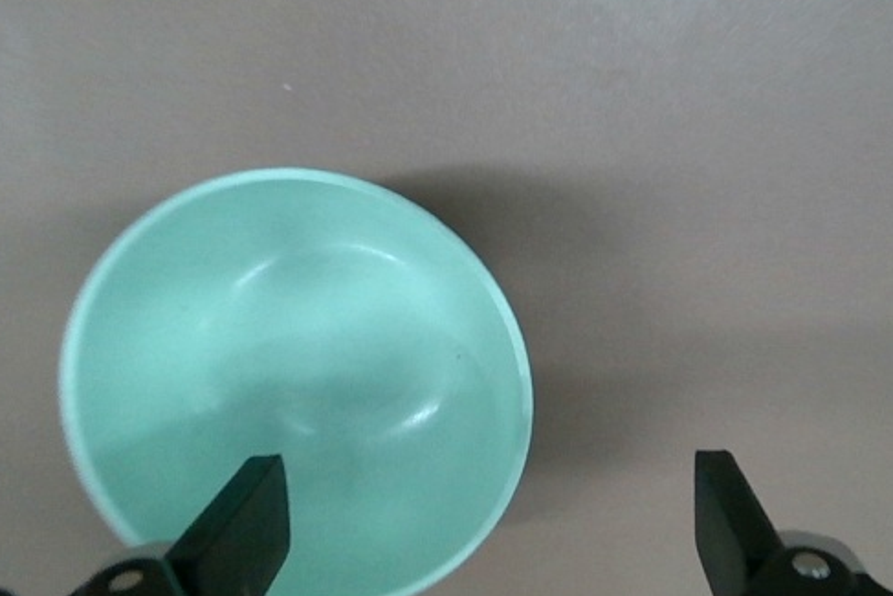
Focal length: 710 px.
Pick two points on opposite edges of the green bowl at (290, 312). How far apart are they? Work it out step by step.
Physical span ≈ 14.1 cm
Edges: (88, 278), (509, 496)
Span in the image = √((509 - 88)² + (496 - 278)²) = 474 px
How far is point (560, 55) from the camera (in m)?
0.24
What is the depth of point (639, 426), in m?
0.26
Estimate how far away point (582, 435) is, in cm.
25.5
